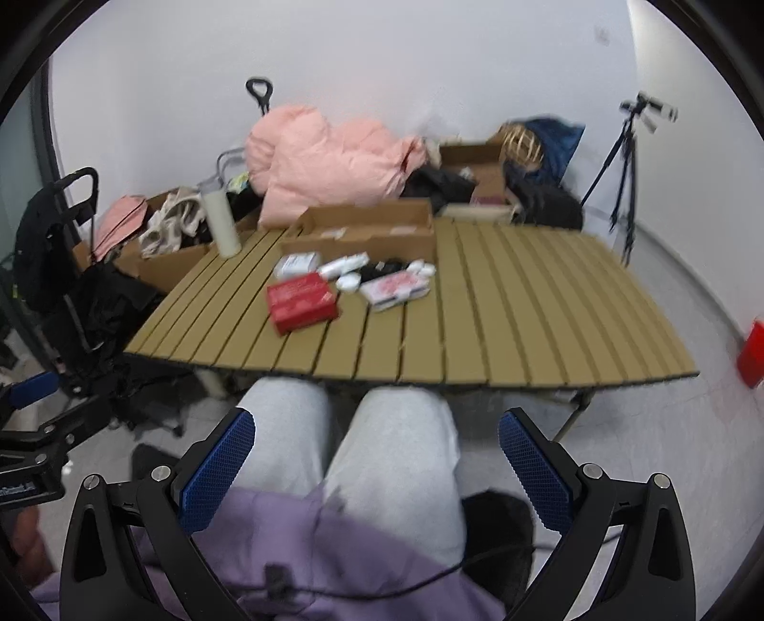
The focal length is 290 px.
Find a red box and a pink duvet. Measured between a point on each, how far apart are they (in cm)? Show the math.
Red box: pixel (298, 303), depth ≈ 44.3 cm
Pink duvet: pixel (303, 162), depth ≈ 67.3 cm
Difference across the image ≈ 39.8 cm
Depth difference = 67.3 − 44.3 = 23.0 cm
Distance = √(difference across the image² + depth difference²) = √(39.8² + 23.0²) = 46.0 cm
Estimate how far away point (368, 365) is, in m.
0.39
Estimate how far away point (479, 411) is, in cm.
82.5
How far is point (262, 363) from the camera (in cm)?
40.4
